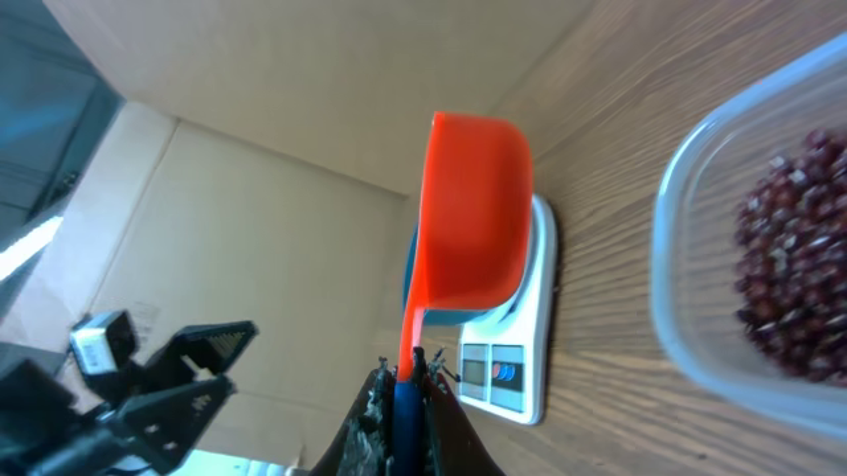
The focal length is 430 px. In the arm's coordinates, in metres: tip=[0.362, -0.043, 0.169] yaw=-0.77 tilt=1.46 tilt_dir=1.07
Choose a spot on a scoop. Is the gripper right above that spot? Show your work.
Scoop: at (474, 225)
Spot straight below the gripper: right of the image
Gap right in the image ≈ 0.022 m, ignoring height (the point only appears left of the landing spot because of the viewpoint)
Gap up in the image ≈ 0.036 m
Image right, in the arm's axes = (cos(yaw), sin(yaw)) = (cos(-0.77), sin(-0.77)) = (0.718, -0.696)
Image up, in the arm's axes = (-sin(yaw), cos(yaw)) = (0.696, 0.718)
Move = gap right × image right + gap up × image up = 0.022 × (0.718, -0.696) + 0.036 × (0.696, 0.718) = (0.041, 0.011) m
New position = tip + move = (0.362, -0.043) + (0.041, 0.011) = (0.403, -0.032) m
Distance to move = √(0.041² + 0.011²) = 0.042 m
Lined up (within 0.02 m)? 0.042 ≥ 0.02, so no
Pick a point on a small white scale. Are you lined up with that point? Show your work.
Small white scale: at (504, 336)
Spot straight below the gripper: right of the image
Gap right in the image ≈ -0.195 m
Gap up in the image ≈ 0.191 m
Image right, in the arm's axes = (cos(yaw), sin(yaw)) = (cos(-0.77), sin(-0.77)) = (0.718, -0.696)
Image up, in the arm's axes = (-sin(yaw), cos(yaw)) = (0.696, 0.718)
Move = gap right × image right + gap up × image up = -0.195 × (0.718, -0.696) + 0.191 × (0.696, 0.718) = (-0.007, 0.273) m
New position = tip + move = (0.362, -0.043) + (-0.007, 0.273) = (0.355, 0.230) m
Distance to move = √((-0.007)² + 0.273²) = 0.273 m
Lined up (within 0.02 m)? 0.273 ≥ 0.02, so no
